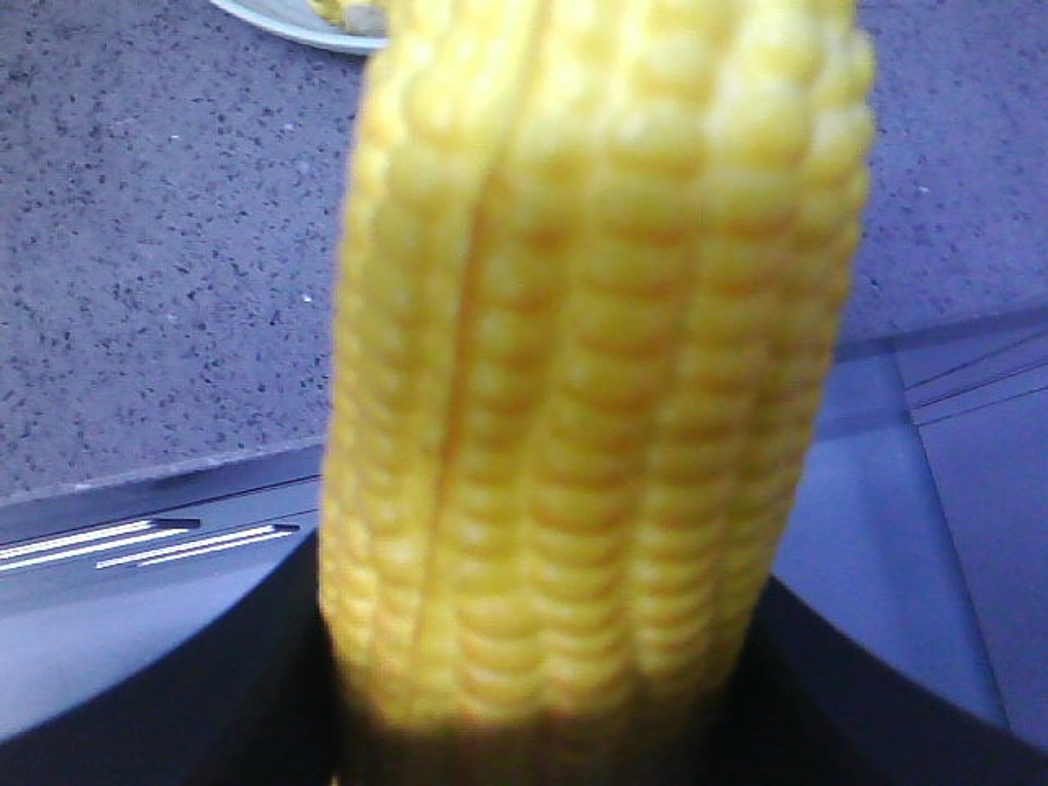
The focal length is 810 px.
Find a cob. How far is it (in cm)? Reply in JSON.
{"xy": [609, 195], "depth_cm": 6.2}
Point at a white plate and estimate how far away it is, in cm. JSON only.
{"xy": [329, 36], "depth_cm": 24.6}
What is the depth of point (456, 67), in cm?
6.3
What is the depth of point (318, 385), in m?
0.24
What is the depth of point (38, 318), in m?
0.25
